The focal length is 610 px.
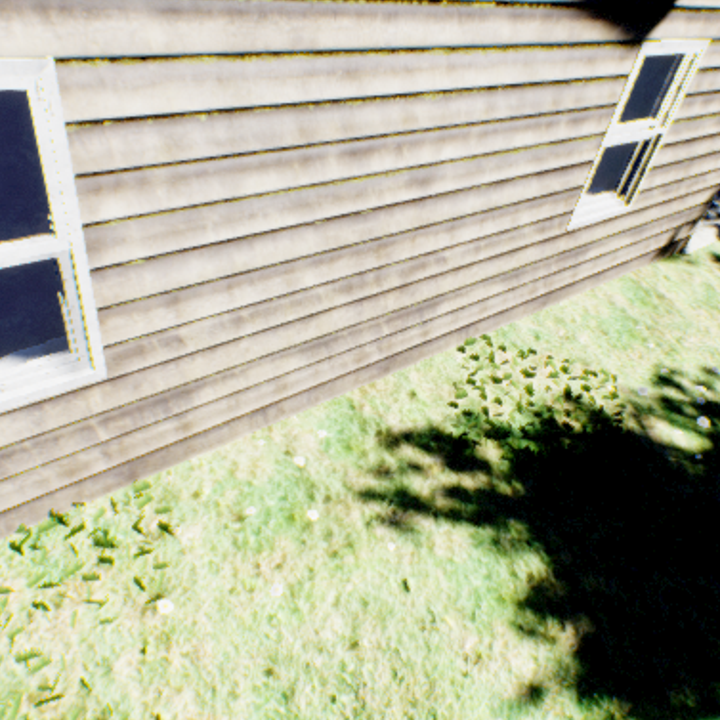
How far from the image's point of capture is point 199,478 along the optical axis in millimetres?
4094

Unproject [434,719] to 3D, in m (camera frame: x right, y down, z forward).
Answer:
(0.40, 1.86, 3.19)

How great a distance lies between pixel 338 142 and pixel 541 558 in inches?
114

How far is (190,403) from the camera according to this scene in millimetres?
3850

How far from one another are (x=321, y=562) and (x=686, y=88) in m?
4.90

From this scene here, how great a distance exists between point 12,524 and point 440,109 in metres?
3.40

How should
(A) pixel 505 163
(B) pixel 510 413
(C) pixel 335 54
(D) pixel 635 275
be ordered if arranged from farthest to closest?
(D) pixel 635 275
(B) pixel 510 413
(A) pixel 505 163
(C) pixel 335 54

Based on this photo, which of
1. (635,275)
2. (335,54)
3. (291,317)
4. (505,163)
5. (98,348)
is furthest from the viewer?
(635,275)

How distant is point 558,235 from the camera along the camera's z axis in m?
5.35

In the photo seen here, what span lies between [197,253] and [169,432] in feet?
4.21

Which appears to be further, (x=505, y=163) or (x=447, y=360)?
(x=447, y=360)

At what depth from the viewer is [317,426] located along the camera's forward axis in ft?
14.9

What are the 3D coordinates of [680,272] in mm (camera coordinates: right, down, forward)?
(3916, -1071, 7151)

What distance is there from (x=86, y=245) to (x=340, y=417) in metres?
2.34

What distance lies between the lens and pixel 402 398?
4897mm

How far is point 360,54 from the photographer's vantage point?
299 cm

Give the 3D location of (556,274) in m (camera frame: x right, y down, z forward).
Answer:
(1.93, -0.84, 5.80)

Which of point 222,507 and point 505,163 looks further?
point 505,163

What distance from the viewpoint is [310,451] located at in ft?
14.3

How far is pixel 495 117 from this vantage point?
152 inches

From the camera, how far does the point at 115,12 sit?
7.50 ft

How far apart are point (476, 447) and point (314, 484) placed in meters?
1.28

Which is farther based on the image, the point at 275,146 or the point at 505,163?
the point at 505,163
